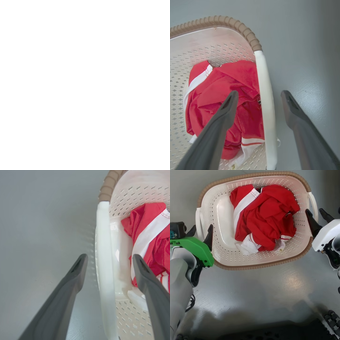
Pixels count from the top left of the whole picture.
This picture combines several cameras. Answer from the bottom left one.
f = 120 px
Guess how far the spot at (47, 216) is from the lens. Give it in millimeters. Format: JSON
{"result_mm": 227}
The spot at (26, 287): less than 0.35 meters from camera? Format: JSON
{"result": true}
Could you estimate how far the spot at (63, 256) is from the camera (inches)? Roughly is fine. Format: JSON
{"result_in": 9}
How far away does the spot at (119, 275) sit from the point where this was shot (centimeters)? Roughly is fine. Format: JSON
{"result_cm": 22}
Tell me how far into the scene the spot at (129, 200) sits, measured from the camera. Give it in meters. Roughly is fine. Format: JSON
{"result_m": 0.16}
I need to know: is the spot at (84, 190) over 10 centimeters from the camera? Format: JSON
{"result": true}
